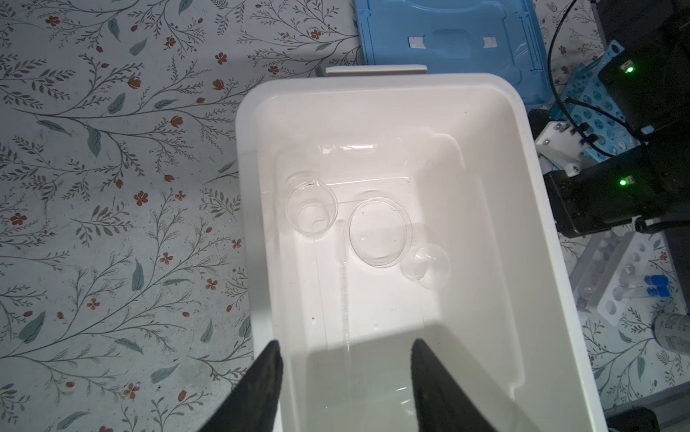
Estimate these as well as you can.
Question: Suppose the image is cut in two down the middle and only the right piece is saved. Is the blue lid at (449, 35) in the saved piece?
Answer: yes

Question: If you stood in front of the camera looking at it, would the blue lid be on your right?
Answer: no

